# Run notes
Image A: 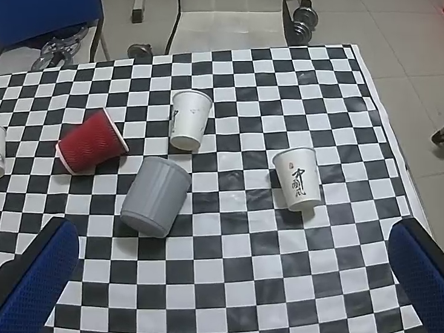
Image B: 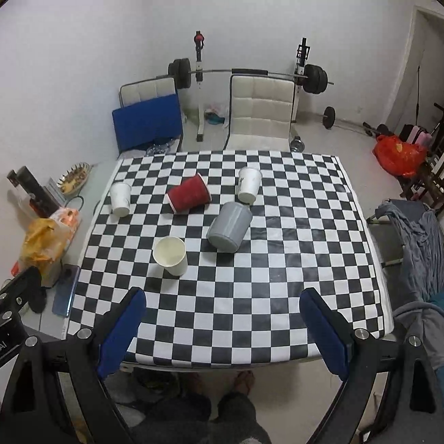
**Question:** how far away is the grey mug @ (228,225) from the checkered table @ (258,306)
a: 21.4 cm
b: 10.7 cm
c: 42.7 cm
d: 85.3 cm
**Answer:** a

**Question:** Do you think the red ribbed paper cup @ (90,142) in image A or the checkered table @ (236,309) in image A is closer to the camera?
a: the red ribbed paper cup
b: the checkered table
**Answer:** b

